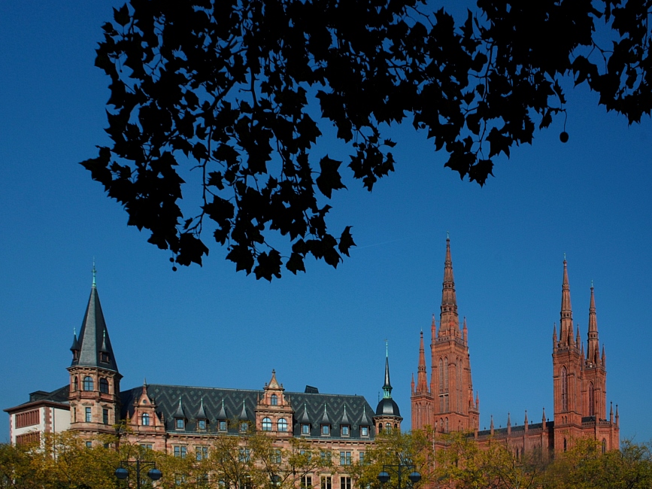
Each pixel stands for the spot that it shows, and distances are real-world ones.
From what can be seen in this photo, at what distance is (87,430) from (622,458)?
4120 centimetres

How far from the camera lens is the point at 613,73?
10.6 m

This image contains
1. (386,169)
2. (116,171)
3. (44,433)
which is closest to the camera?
(116,171)

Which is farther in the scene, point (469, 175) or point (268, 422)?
point (268, 422)

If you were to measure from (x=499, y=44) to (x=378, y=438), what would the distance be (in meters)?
56.4

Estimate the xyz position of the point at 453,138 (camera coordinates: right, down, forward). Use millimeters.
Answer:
(1525, -1278, 10660)

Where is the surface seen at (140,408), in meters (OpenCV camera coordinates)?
(-15.95, 14.04, 75.81)

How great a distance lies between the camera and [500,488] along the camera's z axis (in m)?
64.6

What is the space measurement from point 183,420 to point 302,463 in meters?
23.6

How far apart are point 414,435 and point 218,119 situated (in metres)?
52.3

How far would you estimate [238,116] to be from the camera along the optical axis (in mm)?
10058

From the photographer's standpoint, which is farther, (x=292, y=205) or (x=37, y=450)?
(x=37, y=450)

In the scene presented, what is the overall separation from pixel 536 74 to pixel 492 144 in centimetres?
101

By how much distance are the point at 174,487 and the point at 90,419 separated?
60.5 feet

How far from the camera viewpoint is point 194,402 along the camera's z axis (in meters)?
79.6

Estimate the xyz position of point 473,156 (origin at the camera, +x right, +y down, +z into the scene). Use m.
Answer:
(1.79, -1.07, 10.77)

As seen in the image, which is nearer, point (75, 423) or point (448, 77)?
point (448, 77)

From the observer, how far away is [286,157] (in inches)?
404

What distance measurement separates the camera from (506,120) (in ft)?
35.0

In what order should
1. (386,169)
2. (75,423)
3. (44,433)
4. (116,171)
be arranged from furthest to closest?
(75,423) > (44,433) > (386,169) > (116,171)

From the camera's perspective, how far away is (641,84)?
11.0 m

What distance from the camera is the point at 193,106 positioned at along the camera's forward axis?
9909 mm

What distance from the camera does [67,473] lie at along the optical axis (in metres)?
52.1
